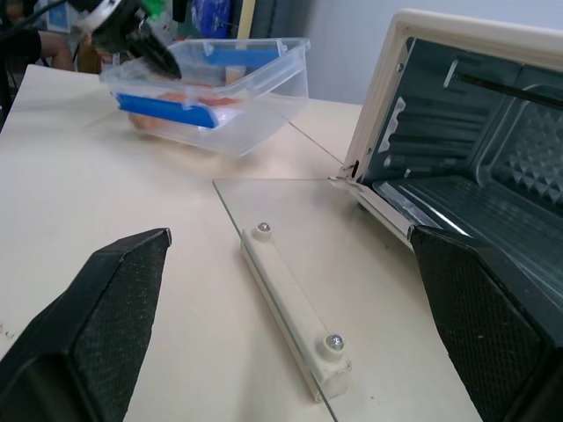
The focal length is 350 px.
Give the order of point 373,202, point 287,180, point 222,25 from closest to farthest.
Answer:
point 373,202
point 287,180
point 222,25

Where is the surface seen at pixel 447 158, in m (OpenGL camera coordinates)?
(0.196, 0.060, -0.399)

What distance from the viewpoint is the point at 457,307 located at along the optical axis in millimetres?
77

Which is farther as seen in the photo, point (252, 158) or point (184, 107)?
point (252, 158)

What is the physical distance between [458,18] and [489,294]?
0.25 m

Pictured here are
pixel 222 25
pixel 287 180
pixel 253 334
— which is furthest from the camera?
pixel 222 25

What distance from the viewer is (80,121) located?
0.44m

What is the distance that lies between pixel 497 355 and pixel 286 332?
0.492ft

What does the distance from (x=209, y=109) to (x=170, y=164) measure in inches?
3.50

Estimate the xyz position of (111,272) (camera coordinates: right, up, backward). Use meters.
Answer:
(-0.033, -0.012, -0.068)

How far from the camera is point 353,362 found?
0.20 meters

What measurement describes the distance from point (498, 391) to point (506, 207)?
368 millimetres

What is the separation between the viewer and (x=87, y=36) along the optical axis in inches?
14.62

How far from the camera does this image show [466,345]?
7.3cm

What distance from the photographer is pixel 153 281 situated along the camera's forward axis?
8.8 cm

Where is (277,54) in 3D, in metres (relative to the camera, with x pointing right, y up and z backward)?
(0.000, 0.180, -0.399)

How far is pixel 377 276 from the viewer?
0.28 metres

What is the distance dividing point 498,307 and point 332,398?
144 millimetres

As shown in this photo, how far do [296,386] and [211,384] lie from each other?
45 millimetres

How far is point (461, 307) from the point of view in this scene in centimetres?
7.5

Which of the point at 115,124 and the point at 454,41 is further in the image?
the point at 115,124

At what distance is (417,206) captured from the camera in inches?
12.75

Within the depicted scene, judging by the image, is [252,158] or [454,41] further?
[252,158]
